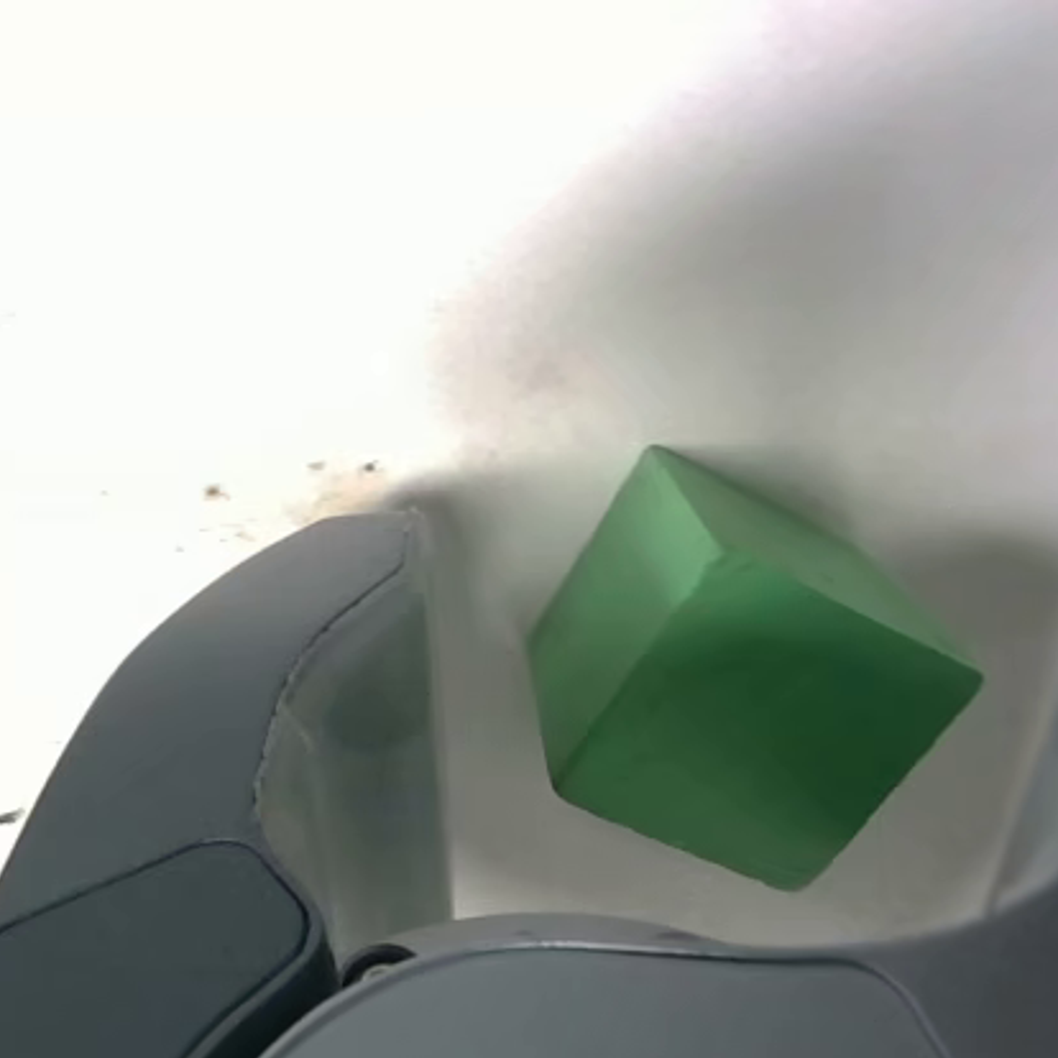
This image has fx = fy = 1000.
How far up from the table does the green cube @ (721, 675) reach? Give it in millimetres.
41 mm
